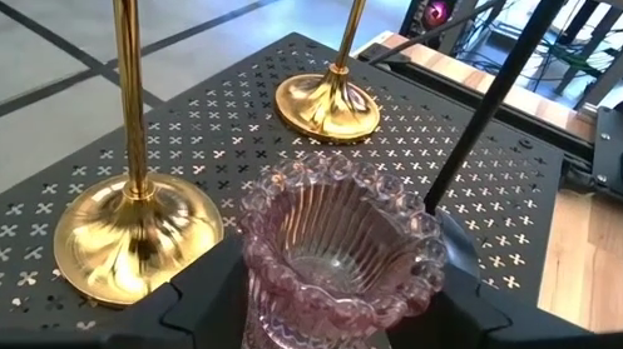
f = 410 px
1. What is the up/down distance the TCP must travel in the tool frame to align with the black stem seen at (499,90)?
up by 39 mm
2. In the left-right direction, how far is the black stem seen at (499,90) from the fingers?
right by 59 mm
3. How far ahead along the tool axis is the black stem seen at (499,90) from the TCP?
about 31 mm
